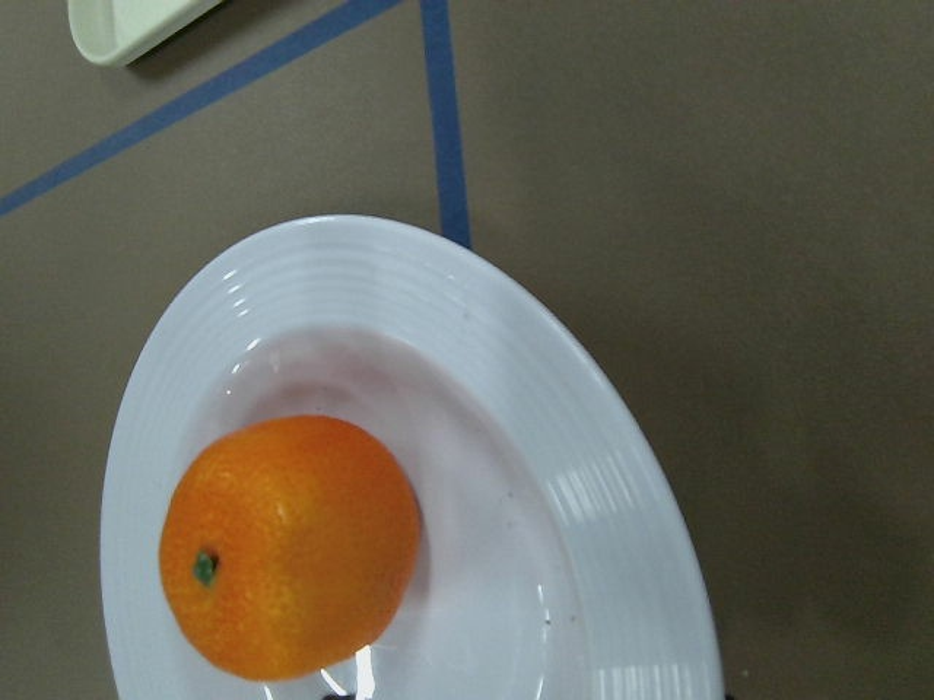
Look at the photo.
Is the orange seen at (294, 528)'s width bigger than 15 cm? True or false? false
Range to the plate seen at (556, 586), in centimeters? 16.5 cm
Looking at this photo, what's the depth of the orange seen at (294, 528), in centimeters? 16.6 cm
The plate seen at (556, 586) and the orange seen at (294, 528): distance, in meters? 0.066 m
